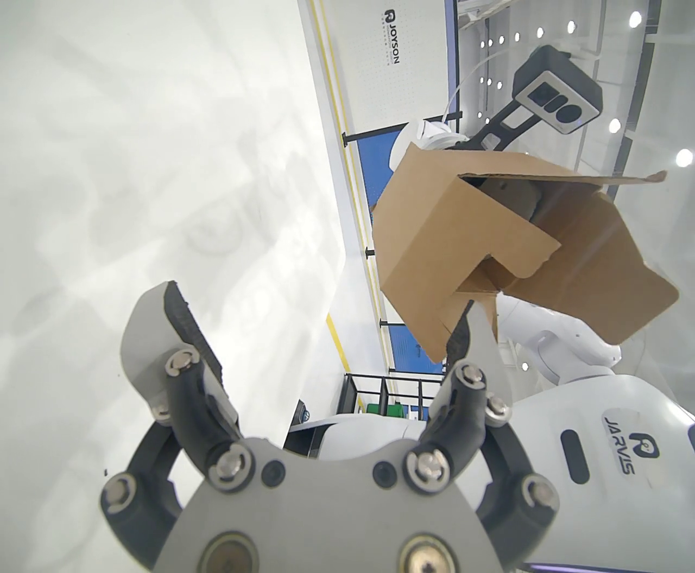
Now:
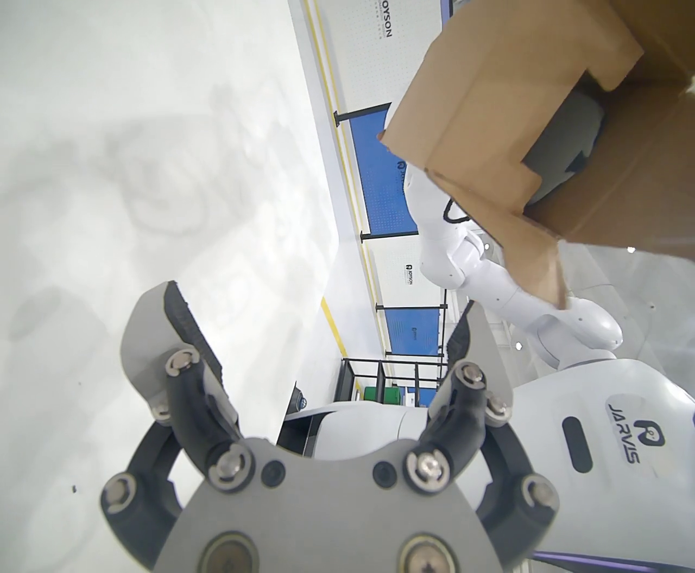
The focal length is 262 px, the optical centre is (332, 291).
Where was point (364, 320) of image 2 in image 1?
[368, 336]
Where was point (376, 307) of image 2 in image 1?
[379, 323]
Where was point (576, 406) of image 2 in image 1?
[575, 420]
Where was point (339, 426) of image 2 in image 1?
[342, 437]
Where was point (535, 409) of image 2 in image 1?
[535, 422]
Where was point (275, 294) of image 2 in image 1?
[288, 306]
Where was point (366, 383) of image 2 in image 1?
[369, 400]
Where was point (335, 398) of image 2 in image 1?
[338, 412]
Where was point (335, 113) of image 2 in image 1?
[344, 134]
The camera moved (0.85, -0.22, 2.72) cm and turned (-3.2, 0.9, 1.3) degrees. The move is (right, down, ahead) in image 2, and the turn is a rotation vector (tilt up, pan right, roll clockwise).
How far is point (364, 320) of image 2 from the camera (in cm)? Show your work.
Same point in image 1: (368, 336)
Lens distortion: small
With the camera's turn undone = (368, 336) rotated by (3.2, -0.9, -1.3) degrees = (364, 320)
Disparity in x = 364 − 364 = 0 px, too small to triangulate
Depth by eye ≈ 358.5 cm
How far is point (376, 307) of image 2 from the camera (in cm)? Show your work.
Same point in image 1: (379, 323)
Lens distortion: small
With the camera's turn undone = (379, 323) rotated by (3.2, -0.9, -1.3) degrees = (375, 307)
Disparity in x = 375 − 376 = -1 px, too small to triangulate
Depth by eye ≈ 408.8 cm
